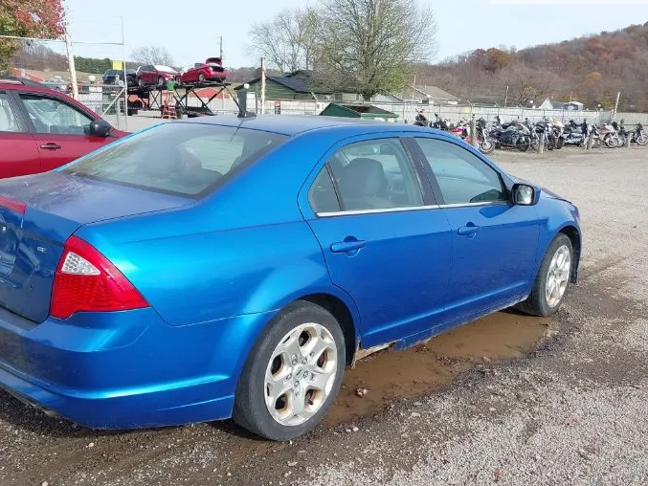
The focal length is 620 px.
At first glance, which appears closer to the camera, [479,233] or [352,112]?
[479,233]

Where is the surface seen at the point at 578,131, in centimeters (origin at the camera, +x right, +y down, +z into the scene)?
(1120, -490, 2749)

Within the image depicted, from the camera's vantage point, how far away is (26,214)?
8.43ft

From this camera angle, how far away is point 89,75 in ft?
87.6

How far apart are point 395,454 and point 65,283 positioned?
1.71 m

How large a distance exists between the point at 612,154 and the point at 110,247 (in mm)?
26888

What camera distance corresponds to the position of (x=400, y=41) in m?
49.5

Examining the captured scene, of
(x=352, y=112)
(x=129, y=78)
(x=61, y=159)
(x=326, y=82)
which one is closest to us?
(x=61, y=159)

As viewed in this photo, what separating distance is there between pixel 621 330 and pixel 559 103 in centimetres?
5724

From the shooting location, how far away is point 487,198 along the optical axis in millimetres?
4184

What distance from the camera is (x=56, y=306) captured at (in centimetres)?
240

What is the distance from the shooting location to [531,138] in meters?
24.1

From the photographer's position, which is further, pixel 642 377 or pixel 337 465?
pixel 642 377

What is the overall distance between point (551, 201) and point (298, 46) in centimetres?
7506

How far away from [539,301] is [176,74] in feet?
75.6

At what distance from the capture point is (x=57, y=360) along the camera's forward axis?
236cm

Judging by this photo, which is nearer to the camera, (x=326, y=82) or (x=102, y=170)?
(x=102, y=170)

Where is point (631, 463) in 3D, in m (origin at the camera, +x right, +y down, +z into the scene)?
(1.48, 1.07, 2.99)

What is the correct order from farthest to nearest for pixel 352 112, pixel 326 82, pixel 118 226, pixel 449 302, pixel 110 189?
pixel 326 82 > pixel 352 112 > pixel 449 302 > pixel 110 189 > pixel 118 226

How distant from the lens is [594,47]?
257 ft

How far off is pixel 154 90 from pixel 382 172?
23.8 meters

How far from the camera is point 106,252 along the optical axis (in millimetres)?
2327

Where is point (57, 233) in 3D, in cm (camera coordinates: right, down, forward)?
(-105, -4, 241)
